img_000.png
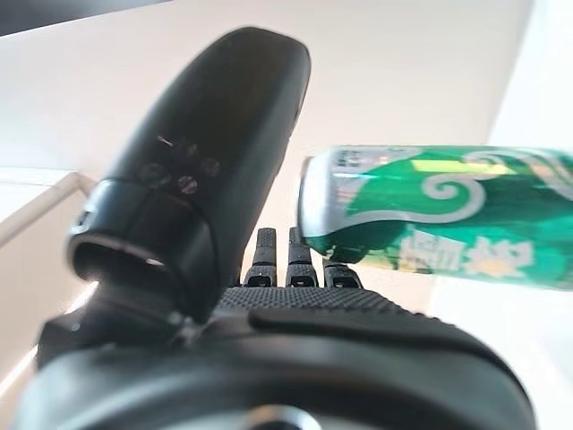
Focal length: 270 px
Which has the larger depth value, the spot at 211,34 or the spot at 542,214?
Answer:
the spot at 211,34
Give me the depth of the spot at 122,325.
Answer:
4.9 centimetres
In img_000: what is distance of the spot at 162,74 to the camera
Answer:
38.3 centimetres
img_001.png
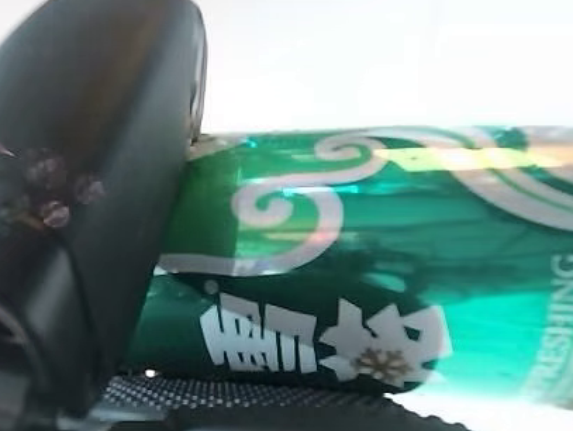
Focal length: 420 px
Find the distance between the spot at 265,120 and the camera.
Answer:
32.4 centimetres
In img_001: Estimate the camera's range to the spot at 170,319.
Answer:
7.6 centimetres
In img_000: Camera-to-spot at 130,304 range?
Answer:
5.0 centimetres
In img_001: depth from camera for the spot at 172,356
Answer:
7.8 centimetres
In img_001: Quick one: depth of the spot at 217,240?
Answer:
7.5 centimetres
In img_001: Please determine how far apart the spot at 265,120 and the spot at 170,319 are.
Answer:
26.3 centimetres
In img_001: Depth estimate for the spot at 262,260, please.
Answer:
7.6 centimetres
